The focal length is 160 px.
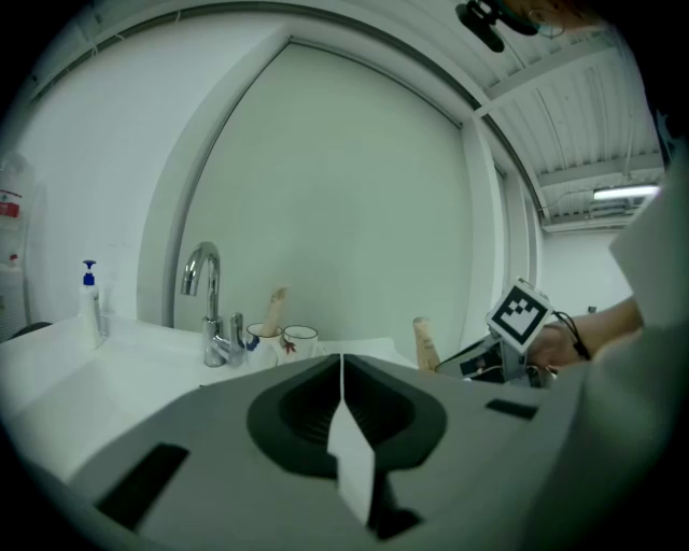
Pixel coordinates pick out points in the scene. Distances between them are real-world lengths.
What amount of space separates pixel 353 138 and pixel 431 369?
2.925ft

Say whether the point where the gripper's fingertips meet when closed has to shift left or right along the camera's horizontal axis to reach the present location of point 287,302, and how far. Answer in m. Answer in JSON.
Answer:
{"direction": "left", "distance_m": 0.200}

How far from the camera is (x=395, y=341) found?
713 millimetres

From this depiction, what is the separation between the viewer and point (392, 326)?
70.2cm

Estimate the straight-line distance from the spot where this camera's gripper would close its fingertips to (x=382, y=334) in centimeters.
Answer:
63.0

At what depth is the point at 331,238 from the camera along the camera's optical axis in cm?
58.9

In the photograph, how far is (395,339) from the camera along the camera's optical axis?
712 mm

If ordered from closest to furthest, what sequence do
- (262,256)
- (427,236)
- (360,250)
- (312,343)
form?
1. (312,343)
2. (262,256)
3. (360,250)
4. (427,236)

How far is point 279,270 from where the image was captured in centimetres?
52.4

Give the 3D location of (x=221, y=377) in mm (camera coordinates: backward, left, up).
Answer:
(-253, 251, -208)

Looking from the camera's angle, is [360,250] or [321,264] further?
[360,250]

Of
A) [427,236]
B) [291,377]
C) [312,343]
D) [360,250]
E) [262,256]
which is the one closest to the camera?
[291,377]

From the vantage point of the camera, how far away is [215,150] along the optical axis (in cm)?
41.5

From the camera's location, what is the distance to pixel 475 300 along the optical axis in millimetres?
932

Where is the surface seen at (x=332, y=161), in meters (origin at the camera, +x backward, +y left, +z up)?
(-0.583, 0.048, 0.467)

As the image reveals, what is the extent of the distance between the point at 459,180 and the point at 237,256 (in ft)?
4.649

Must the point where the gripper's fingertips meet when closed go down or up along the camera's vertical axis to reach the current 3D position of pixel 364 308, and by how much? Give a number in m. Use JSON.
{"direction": "down", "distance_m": 0.079}

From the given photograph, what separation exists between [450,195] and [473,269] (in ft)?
1.762

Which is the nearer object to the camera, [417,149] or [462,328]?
[417,149]

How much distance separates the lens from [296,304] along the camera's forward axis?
0.546m

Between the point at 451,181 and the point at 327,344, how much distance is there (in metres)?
1.229

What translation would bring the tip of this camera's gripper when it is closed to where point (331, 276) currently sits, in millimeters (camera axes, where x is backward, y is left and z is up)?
(-482, 56, 53)

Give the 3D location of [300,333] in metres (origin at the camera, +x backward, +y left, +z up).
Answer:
(-0.355, 0.099, -0.132)

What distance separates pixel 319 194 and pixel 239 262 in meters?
0.372

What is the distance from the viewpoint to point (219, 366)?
274 millimetres

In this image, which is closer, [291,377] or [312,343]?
[291,377]

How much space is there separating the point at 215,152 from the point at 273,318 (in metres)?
0.639
